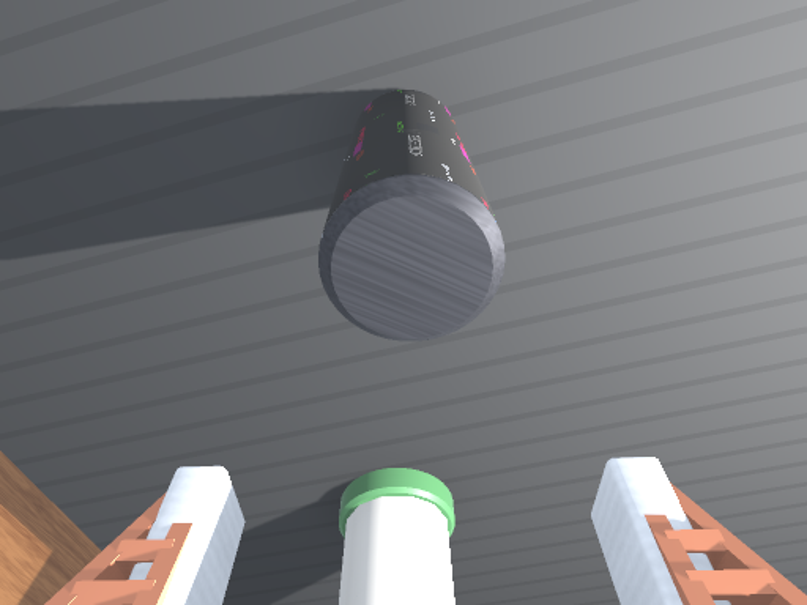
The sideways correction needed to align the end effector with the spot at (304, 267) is 5.9 cm to the left.
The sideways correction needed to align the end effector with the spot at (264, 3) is 6.3 cm to the left.
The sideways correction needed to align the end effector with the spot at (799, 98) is 18.9 cm to the right.
